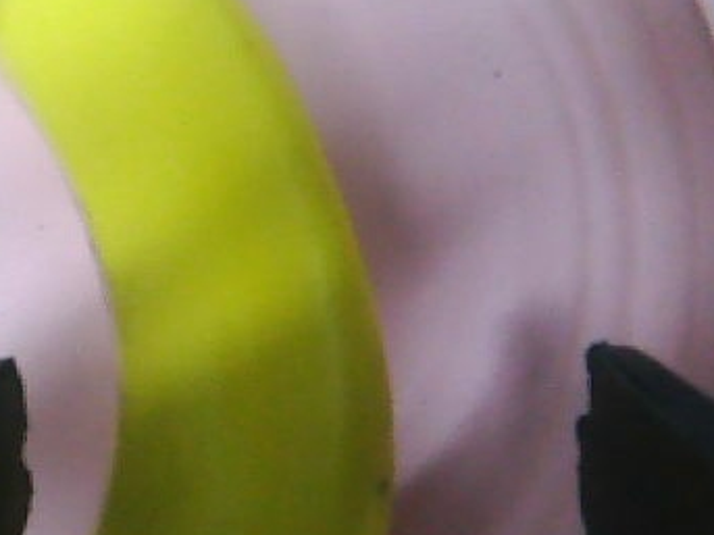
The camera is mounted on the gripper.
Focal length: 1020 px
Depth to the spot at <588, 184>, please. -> 6.5 inches
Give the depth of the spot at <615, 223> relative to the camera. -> 6.3 inches
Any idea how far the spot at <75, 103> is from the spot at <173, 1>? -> 0.7 inches
